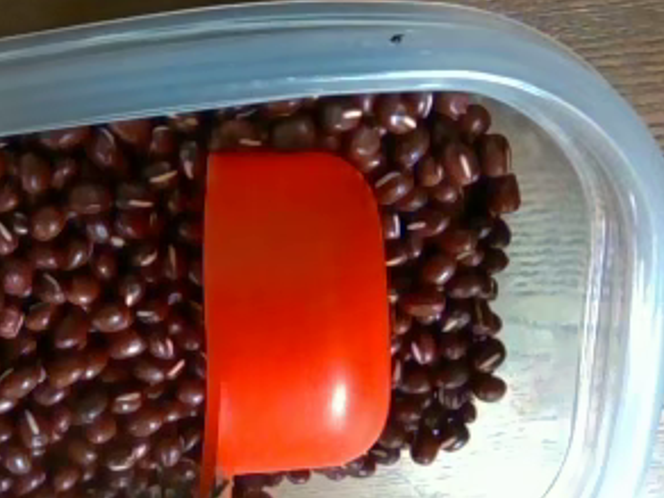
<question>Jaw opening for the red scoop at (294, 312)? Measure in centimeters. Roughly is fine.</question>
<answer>3 centimeters, roughly.</answer>
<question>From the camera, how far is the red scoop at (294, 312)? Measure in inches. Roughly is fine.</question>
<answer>It's roughly 4 inches from the lens.</answer>
